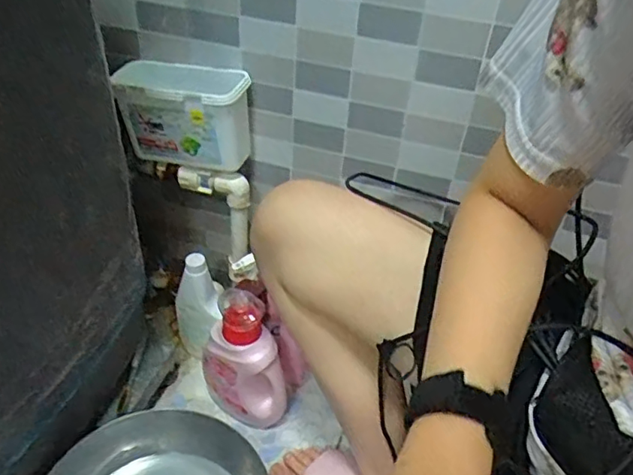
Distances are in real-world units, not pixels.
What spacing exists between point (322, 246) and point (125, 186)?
39.0 centimetres

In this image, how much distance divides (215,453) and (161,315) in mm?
334

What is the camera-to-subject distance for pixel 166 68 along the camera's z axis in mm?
745

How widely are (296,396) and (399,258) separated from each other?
41.4cm

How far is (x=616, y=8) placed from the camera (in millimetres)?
277

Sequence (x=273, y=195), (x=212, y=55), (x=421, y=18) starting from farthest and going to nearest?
(x=212, y=55) → (x=421, y=18) → (x=273, y=195)

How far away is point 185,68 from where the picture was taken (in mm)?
735

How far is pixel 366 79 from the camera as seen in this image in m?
0.694

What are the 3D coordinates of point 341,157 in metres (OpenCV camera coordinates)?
(0.035, -0.112, 0.774)

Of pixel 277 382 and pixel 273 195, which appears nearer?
pixel 273 195

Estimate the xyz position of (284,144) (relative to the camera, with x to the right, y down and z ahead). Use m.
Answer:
(-0.045, -0.133, 0.793)

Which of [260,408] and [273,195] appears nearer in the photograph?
[273,195]

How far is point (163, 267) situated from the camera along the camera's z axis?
95.7 centimetres

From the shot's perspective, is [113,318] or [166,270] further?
[166,270]

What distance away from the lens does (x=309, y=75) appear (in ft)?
2.359

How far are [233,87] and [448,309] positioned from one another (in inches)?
17.71

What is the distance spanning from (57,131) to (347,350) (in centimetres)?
46.4

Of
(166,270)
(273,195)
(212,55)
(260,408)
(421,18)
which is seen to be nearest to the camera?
(273,195)

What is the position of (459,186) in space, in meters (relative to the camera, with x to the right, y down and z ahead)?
(0.189, -0.068, 0.731)

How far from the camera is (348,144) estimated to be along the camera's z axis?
0.758 meters

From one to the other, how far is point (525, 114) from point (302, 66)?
1.359 feet

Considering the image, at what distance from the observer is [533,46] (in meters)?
0.355

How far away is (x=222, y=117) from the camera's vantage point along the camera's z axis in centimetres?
70.0
